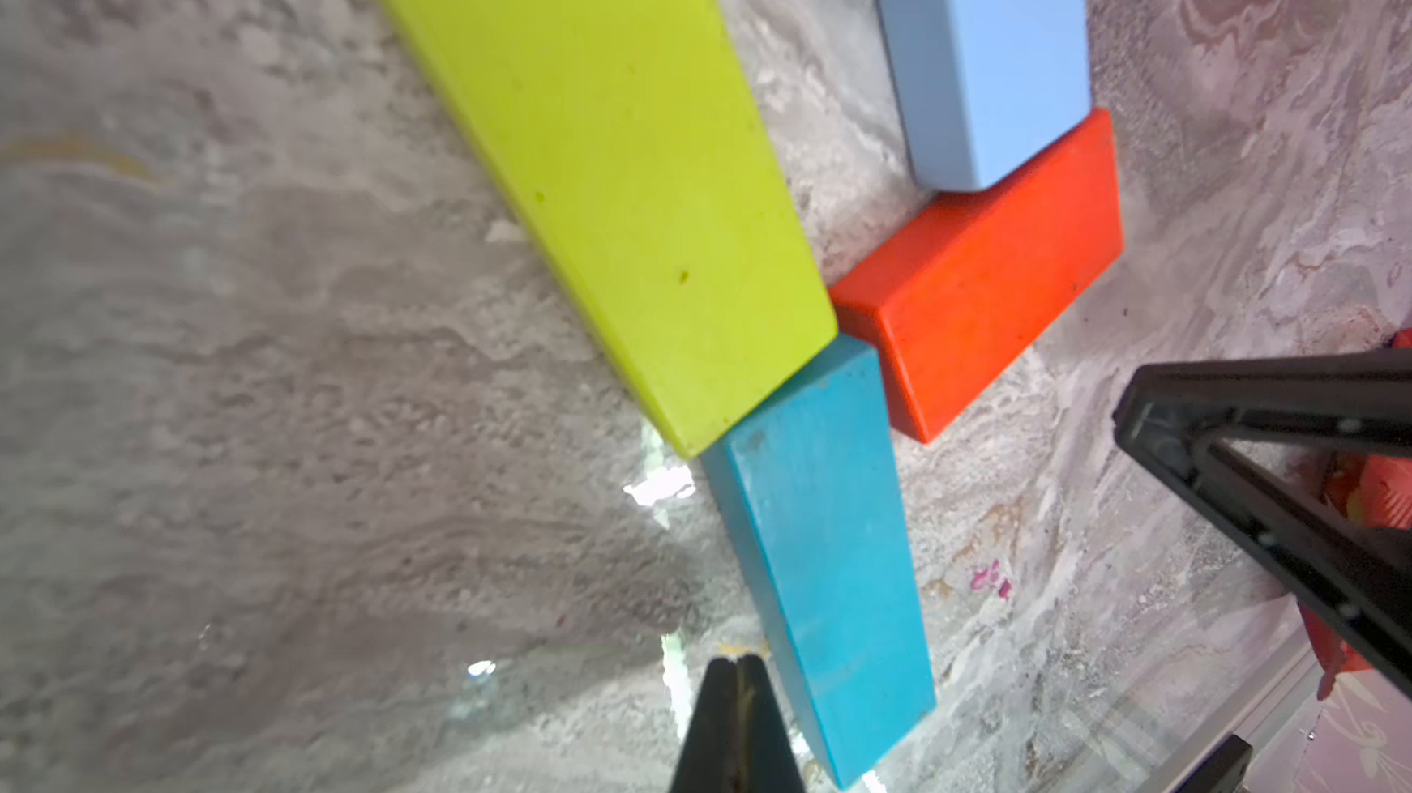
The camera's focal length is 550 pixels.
* **farther one between the adjoining red block located at (x=956, y=294) and the yellow block located at (x=550, y=4):** the adjoining red block
* **width of the adjoining red block located at (x=956, y=294) in scene:** 3.2 centimetres
